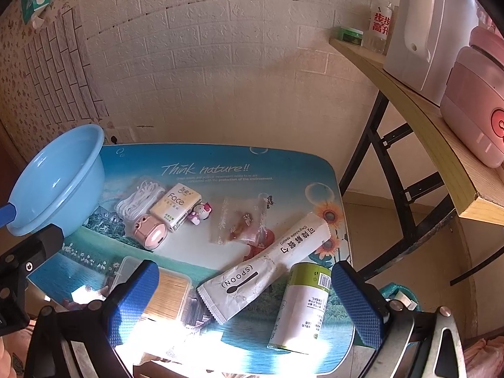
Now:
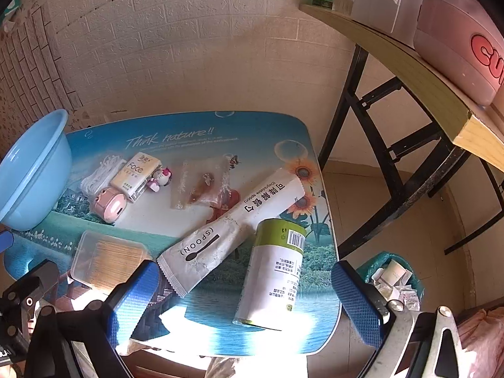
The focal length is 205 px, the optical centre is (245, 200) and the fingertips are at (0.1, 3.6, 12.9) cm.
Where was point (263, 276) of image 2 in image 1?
[297, 311]
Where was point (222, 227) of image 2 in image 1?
[260, 265]
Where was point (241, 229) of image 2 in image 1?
[277, 268]
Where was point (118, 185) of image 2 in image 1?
[159, 215]
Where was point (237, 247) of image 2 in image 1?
[271, 283]
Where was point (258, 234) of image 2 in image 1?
[293, 275]
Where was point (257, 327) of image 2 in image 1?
[288, 351]
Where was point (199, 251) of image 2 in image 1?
[239, 285]
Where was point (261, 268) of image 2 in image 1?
[296, 304]
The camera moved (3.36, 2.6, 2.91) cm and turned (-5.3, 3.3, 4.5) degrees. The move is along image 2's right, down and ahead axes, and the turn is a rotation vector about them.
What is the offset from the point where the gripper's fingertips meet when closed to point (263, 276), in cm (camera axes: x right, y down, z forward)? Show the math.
Same point in image 1: (297, 311)
Lens distortion: too large to triangulate
Estimated depth ≈ 15.7 cm
Right of the camera ≈ 1.5 cm
Down from the camera ≈ 6.2 cm
Offset = (right, down, depth) - fingertips = (1.5, 6.2, 15.7) - (0.1, 3.6, 12.9) = (1.4, 2.6, 2.8) cm
If I closed now, would that point be between the fingertips? no
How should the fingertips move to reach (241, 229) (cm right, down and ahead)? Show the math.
Same point in image 1: (277, 268)
Lens distortion: too large to triangulate
Estimated depth ≈ 21.1 cm
Right of the camera = (x - centre x) * depth / focal length = (241 - 245) * 21.1 / 205 = -0.4 cm
Down from the camera = (y - centre y) * depth / focal length = (229 - 200) * 21.1 / 205 = 3.0 cm
Offset = (right, down, depth) - fingertips = (-0.4, 3.0, 21.1) - (0.1, 3.6, 12.9) = (-0.5, -0.6, 8.2) cm
If I closed now, would that point be between the fingertips? no
